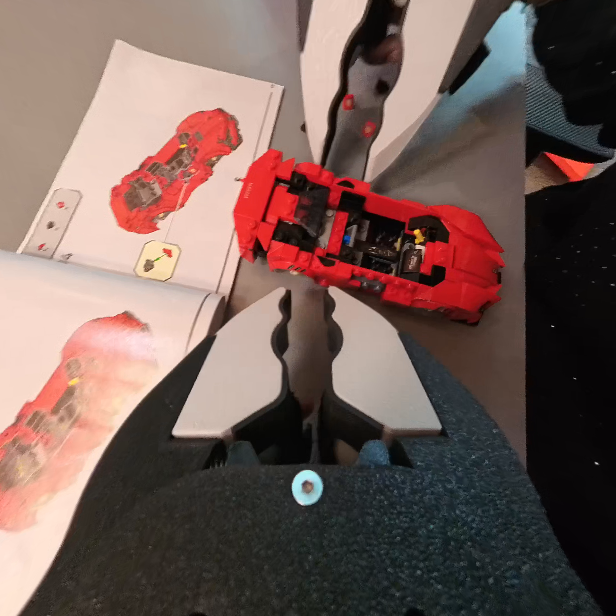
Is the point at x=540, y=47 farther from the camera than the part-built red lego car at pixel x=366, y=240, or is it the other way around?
I think the point at x=540, y=47.
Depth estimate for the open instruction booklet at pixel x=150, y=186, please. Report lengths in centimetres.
It's roughly 17.3 cm from the lens.
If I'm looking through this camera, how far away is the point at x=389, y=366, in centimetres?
Somewhere near 8.0 cm.
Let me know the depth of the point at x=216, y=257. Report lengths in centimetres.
The camera is 16.6 cm from the point at x=216, y=257.
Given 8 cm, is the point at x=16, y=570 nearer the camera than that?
no
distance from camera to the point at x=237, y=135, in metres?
Around 0.190 m.
